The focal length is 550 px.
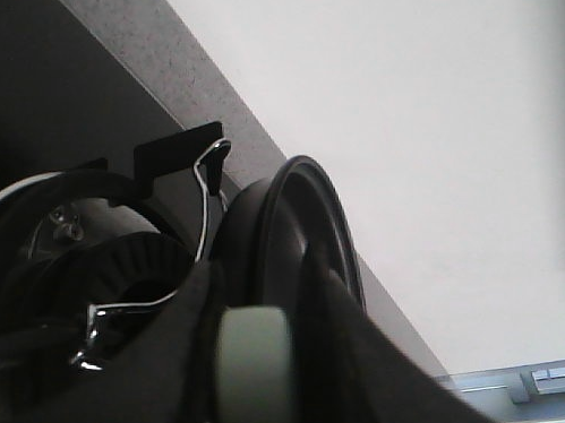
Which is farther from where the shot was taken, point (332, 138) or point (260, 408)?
point (332, 138)

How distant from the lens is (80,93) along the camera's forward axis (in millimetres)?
278

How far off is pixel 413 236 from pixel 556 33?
0.311 meters

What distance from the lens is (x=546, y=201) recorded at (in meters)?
0.626

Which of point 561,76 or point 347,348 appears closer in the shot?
point 347,348

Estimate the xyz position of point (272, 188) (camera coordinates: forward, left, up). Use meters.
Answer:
(0.211, 0.004, 0.009)

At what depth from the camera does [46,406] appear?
0.216 feet

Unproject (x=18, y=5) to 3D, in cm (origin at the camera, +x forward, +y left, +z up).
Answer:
(25.1, 12.2, 9.5)

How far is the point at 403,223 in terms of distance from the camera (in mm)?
658

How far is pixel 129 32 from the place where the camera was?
334 millimetres

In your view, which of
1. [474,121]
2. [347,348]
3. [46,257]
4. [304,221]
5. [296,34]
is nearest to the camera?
[347,348]

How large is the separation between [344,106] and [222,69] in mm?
115

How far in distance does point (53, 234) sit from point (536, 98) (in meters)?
0.423

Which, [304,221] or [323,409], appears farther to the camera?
[304,221]

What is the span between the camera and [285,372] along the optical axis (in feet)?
0.315

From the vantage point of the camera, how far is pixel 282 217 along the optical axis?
26.2 cm

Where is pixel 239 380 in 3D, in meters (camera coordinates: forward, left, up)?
(0.094, 0.007, -0.028)

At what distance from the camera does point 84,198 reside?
0.240m

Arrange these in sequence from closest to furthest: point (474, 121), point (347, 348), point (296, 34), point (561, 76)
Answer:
point (347, 348), point (296, 34), point (561, 76), point (474, 121)

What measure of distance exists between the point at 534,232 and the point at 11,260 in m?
0.628

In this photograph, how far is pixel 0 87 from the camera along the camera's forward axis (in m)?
0.230

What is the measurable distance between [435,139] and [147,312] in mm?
394

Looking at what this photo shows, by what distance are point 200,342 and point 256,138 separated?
410 millimetres
